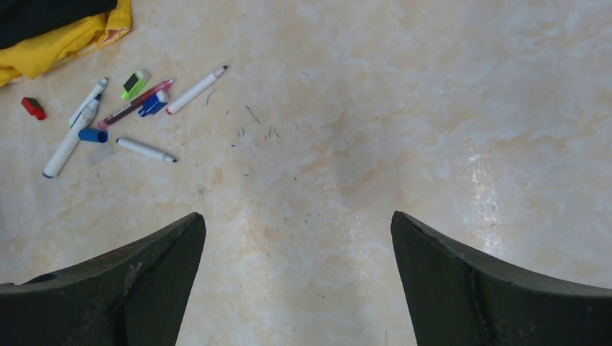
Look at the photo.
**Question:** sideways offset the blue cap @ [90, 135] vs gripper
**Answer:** Left 25.3 cm.

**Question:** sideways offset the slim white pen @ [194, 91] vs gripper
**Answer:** Left 11.3 cm.

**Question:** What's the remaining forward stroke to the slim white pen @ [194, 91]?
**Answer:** 19.9 cm.

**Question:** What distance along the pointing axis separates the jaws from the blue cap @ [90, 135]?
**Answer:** 19.5 cm.

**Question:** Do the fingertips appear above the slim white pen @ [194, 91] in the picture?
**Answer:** No.

